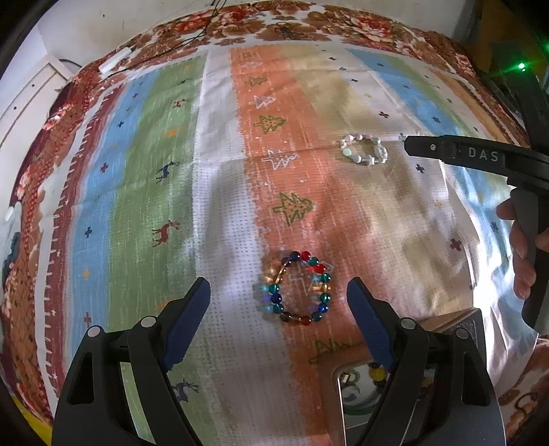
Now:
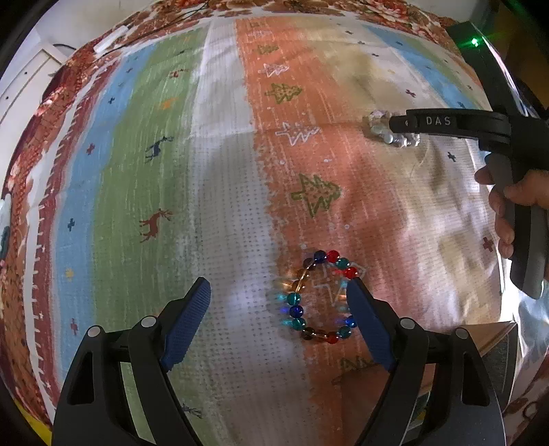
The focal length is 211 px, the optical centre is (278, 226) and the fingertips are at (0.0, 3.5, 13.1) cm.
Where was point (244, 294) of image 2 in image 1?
[236, 284]
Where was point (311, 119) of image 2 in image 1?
[291, 147]
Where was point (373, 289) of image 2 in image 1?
[341, 283]
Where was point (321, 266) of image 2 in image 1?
[296, 263]
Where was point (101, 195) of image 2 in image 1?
[117, 208]
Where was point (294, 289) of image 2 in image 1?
[274, 281]
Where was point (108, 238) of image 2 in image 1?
[124, 243]
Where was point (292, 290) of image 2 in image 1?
[273, 282]
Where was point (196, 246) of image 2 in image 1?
[199, 249]
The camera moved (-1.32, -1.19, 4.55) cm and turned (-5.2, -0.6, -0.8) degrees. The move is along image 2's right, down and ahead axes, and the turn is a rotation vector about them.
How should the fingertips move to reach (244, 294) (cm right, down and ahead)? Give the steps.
In image 1: (236, 284)
Lens distortion: small
With the camera's turn undone = (236, 284) rotated by (5.2, 0.6, 0.8) degrees = (238, 263)
Disparity in y = 263 - 294 = -31 px
Pixels from centre = 263 - 226 = 37 px
Depth = (focal length · move down - pixels from centre · move ahead) / disparity = (211 · (-1.19) - 37 · 4.55) / (-31) = (-251.09 - 168.35) / (-31) = -419.44 / (-31) = 13.5 cm
Right of the camera ≈ -2.2 cm
Down from the camera ≈ 4.5 cm
Offset = (right, down, depth) - fingertips = (-2.2, 4.5, 13.5) - (0.0, 3.5, 13.1) = (-2.2, 1.0, 0.4) cm
Would closing now pinch that exact spot? maybe
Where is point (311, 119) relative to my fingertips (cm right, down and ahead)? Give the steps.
In image 1: (291, 147)
Lens distortion: too large to triangulate
Depth by eye ≈ 19.4 cm
Right of the camera ≈ 3.4 cm
Down from the camera ≈ -10.9 cm
Offset = (right, down, depth) - fingertips = (3.4, -10.9, 19.4) - (0.0, 3.5, 13.1) = (3.4, -14.4, 6.3) cm
Would closing now pinch that exact spot? no
